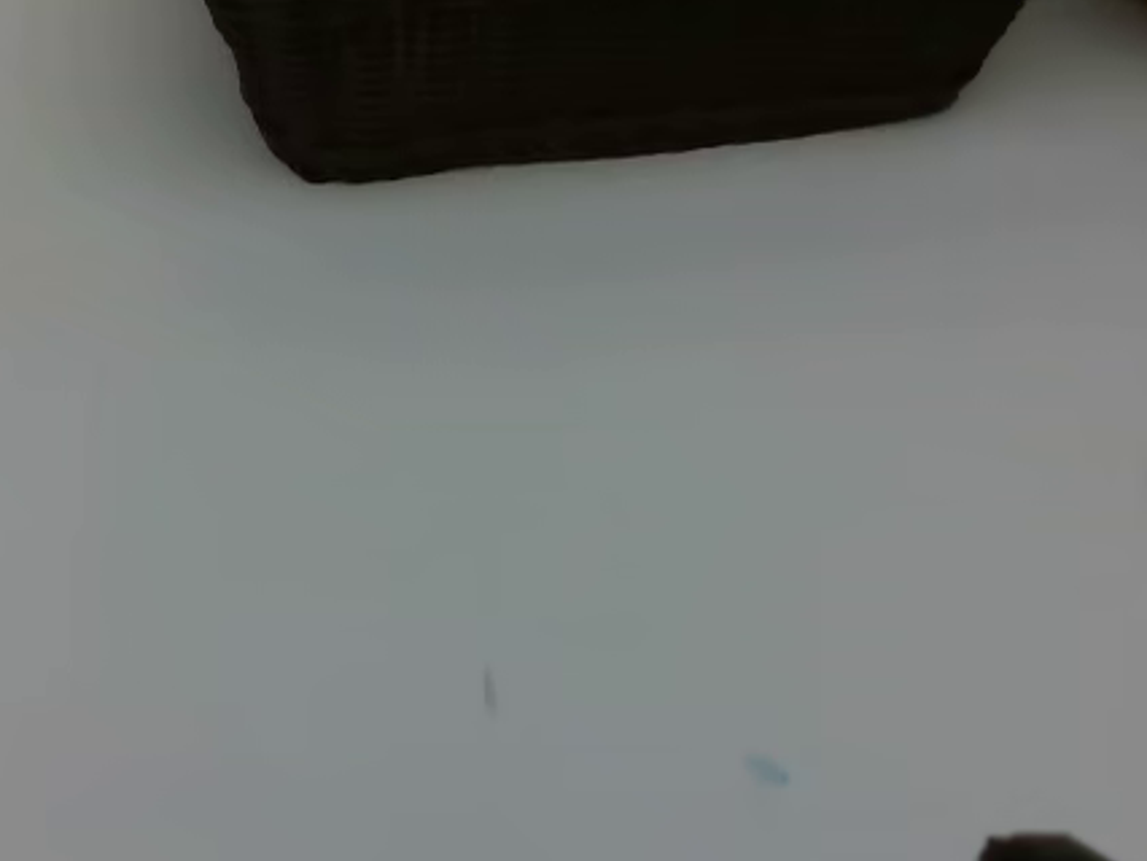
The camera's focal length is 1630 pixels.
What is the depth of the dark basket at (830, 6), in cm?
51.6
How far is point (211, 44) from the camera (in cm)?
58.8
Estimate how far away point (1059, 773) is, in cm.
42.1
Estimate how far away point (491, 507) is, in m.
0.47
